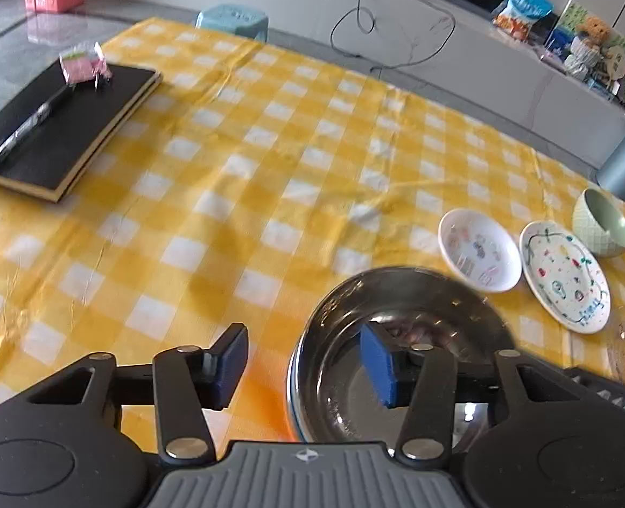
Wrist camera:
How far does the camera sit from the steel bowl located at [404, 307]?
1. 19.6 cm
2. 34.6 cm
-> 1
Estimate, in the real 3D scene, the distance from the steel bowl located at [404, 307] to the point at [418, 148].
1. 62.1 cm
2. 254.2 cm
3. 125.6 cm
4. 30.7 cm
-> 4
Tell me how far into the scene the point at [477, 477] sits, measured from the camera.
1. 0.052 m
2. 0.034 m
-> 1
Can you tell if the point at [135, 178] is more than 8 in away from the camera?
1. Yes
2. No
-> 1
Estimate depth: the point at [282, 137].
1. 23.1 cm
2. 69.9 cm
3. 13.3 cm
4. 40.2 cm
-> 4
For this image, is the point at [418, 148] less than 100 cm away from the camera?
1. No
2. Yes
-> 2
